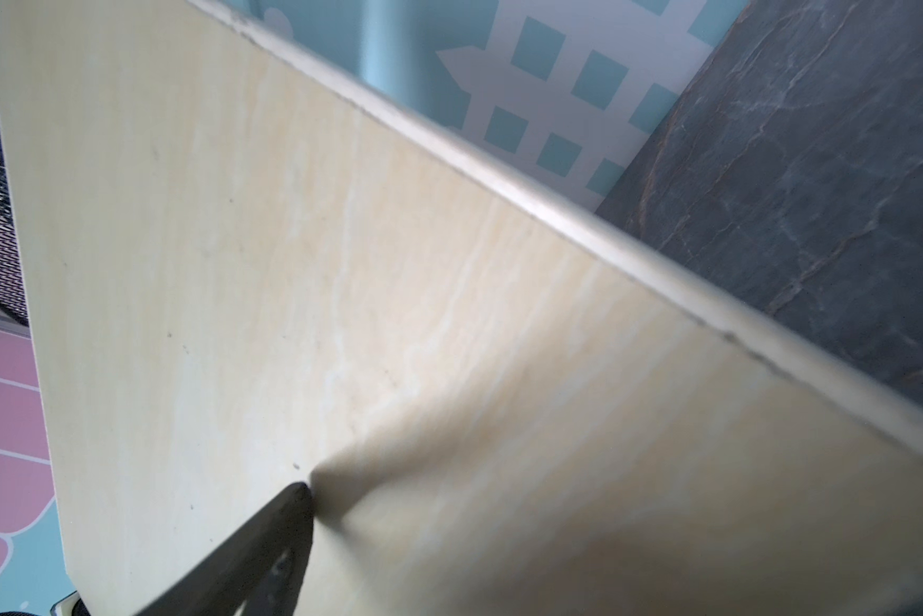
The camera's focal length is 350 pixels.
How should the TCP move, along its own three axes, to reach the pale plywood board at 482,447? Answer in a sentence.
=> Move 0.0 centimeters right, 3.5 centimeters up and 1.3 centimeters back.
